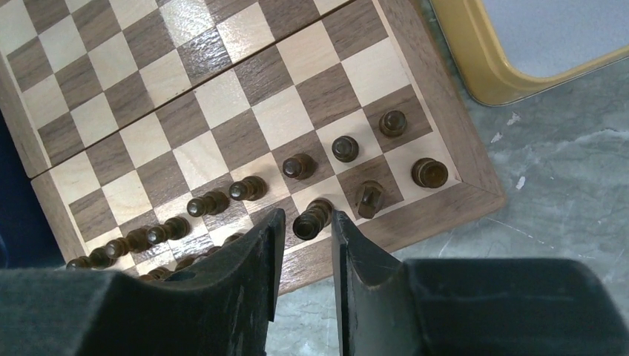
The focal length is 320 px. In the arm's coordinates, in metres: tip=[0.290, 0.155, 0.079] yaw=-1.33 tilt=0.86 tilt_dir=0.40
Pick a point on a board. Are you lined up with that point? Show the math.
Board: pixel (308, 93)
Going straight down, the gripper lands at: (308, 216)
Error right in the picture ≈ -0.010 m
Error up in the picture ≈ 0.068 m
Picture right, in the arm's axes = (cos(yaw), sin(yaw)) = (cos(-1.33), sin(-1.33)) = (0.238, -0.971)
Picture up, in the arm's axes = (-sin(yaw), cos(yaw)) = (0.971, 0.238)
Move = error right × picture right + error up × picture up = -0.010 × (0.238, -0.971) + 0.068 × (0.971, 0.238) = (0.064, 0.026) m
Goal = tip + move = (0.290, 0.155) + (0.064, 0.026) = (0.354, 0.181) m
Distance to move = √(0.064² + 0.026²) = 0.069 m
Lined up (within 0.02 m)? 0.069 ≥ 0.02, so no
